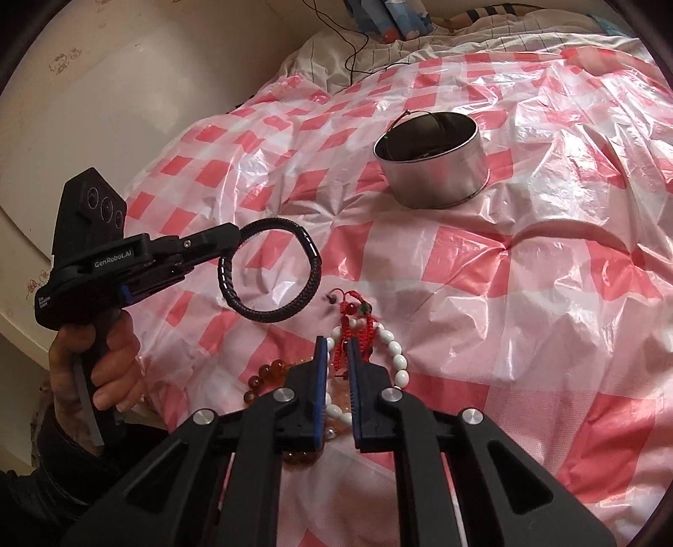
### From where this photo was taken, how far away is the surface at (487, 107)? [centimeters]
Looks like 24 centimeters.

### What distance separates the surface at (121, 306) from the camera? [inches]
It's about 6 inches away.

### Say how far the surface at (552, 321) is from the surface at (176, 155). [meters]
roughly 0.61 meters

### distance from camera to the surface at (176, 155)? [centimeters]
Somewhere near 41 centimeters.

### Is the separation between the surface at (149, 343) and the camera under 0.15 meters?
no

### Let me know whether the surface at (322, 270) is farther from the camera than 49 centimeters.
no

